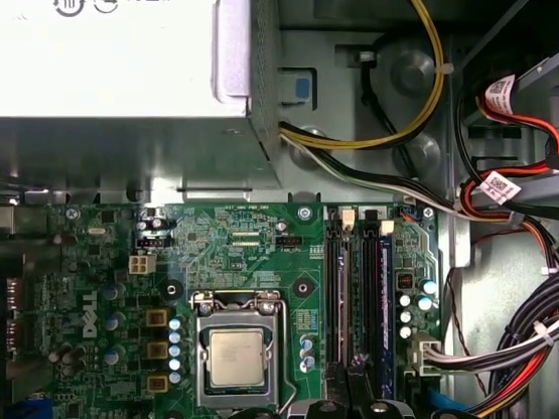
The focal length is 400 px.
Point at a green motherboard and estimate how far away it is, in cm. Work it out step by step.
Position in the image: (182, 316)
Endpoints: (33, 332), (440, 330)
Span in pixels = √((440 − 33)² + (332 − 330)²) = 407 px
Physical span ≈ 23.4 cm
Distance from the camera = focal length × physical span / span in pixels = 400 × 23.4 / 407 = 23.0 cm
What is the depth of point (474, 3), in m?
0.212
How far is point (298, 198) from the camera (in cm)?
24.2
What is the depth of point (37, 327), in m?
0.224
